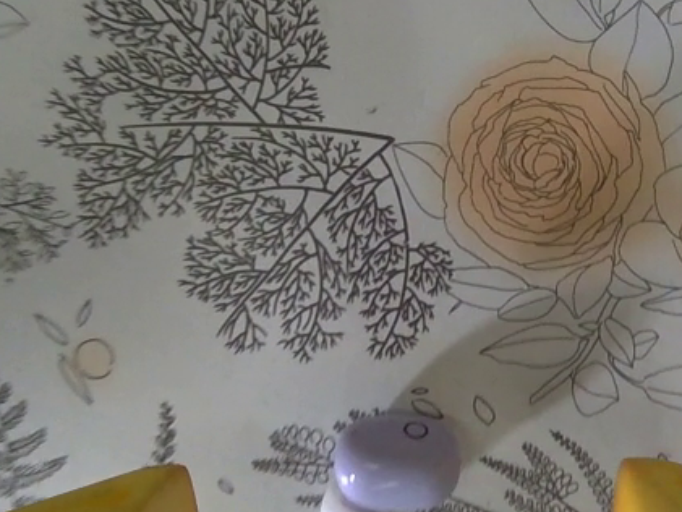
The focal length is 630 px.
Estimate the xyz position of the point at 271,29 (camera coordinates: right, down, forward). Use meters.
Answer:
(-0.013, -0.042, 0.118)

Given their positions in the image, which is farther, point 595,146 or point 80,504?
point 595,146

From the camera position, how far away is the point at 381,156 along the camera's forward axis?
0.382ft

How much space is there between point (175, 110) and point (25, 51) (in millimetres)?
31

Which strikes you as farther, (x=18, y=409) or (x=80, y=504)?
(x=18, y=409)

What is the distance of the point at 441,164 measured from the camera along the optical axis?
0.378 ft

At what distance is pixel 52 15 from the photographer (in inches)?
4.82

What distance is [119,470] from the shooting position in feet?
0.393

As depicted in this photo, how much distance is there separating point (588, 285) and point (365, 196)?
4.4 cm

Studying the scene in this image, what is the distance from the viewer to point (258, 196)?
11.8cm

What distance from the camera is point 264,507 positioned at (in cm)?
11.7

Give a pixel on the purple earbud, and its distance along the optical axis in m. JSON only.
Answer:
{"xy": [394, 464], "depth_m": 0.101}

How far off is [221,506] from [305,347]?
1.30 inches

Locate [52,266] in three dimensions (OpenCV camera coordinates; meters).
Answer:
(-0.053, 0.002, 0.122)

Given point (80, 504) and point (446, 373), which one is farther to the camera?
point (446, 373)

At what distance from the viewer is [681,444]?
110mm

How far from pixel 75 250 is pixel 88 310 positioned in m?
0.011

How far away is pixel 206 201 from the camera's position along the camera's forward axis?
11.9 cm
